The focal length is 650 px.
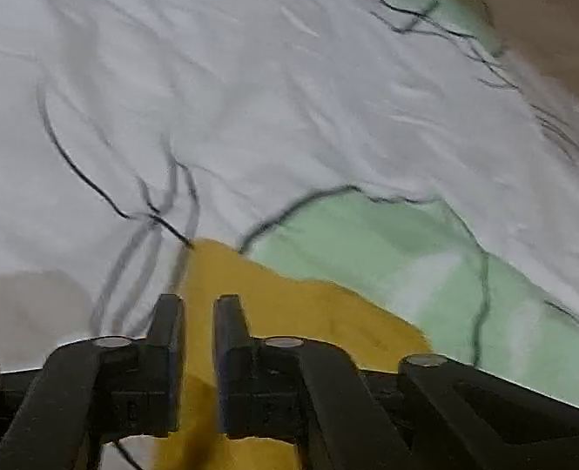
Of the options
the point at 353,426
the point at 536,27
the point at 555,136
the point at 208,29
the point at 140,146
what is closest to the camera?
the point at 353,426

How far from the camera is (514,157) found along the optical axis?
19.47 inches

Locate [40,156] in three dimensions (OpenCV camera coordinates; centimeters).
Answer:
(-9.5, -2.9, 23.5)

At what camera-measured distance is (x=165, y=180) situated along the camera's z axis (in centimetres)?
27.4

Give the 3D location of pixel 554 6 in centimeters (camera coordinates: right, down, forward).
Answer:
(40.2, -32.4, 86.6)

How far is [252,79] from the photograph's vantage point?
1.174 feet

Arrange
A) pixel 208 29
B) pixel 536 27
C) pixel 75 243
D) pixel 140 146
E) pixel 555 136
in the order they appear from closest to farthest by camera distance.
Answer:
1. pixel 75 243
2. pixel 140 146
3. pixel 208 29
4. pixel 555 136
5. pixel 536 27

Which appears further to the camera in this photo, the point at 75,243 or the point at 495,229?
the point at 495,229

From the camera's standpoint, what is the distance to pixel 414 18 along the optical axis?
1.899 ft

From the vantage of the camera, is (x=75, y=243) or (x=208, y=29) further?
(x=208, y=29)

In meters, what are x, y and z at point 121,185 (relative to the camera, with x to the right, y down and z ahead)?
(-0.068, -0.019, 0.256)

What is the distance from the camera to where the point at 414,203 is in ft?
1.25

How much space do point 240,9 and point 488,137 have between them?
22.3 centimetres

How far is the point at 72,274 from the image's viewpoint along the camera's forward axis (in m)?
0.21

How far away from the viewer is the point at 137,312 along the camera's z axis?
22.3 centimetres

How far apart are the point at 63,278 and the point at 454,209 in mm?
264

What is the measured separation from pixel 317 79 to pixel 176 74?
0.11m

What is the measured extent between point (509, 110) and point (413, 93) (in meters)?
0.12

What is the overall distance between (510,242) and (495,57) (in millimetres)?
298

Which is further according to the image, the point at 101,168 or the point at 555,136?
the point at 555,136

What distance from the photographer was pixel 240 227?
284 millimetres

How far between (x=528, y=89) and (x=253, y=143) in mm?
431

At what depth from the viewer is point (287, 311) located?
0.26 m
